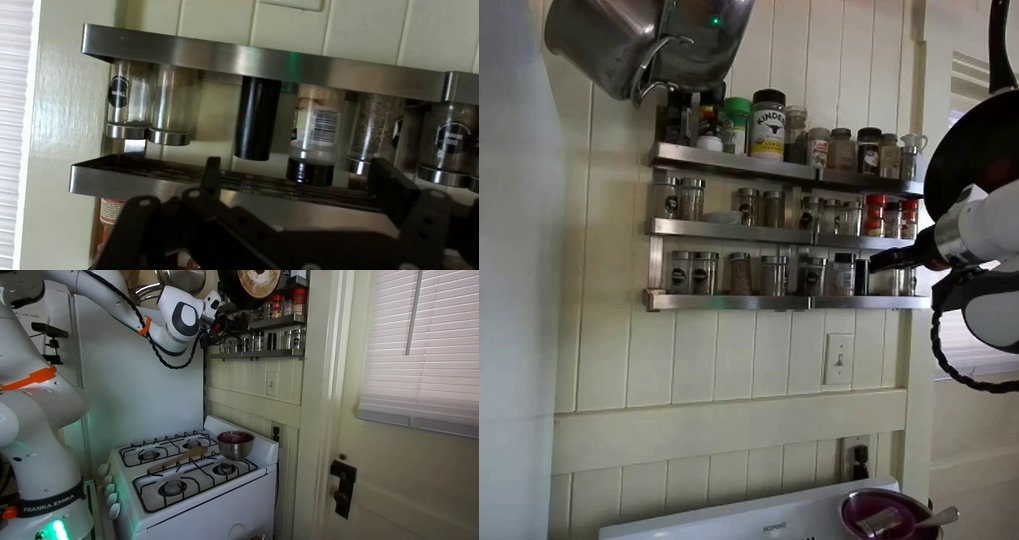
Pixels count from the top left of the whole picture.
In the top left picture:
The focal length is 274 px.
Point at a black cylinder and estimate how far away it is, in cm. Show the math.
Location: (258, 119)
Opposite edges: (237, 116), (275, 121)
Apparent size = sqrt((275 - 237)**2 + (121 - 116)**2) = 38 px
Actual size ~ 3.9 cm
Distance from the camera = focal length * actual size / apparent size = 274 * 3.9 / 38 = 28.1 cm
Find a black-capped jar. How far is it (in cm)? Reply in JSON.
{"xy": [316, 129], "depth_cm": 24.6}
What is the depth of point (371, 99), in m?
0.263
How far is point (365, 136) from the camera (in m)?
0.264
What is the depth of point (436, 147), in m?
0.279
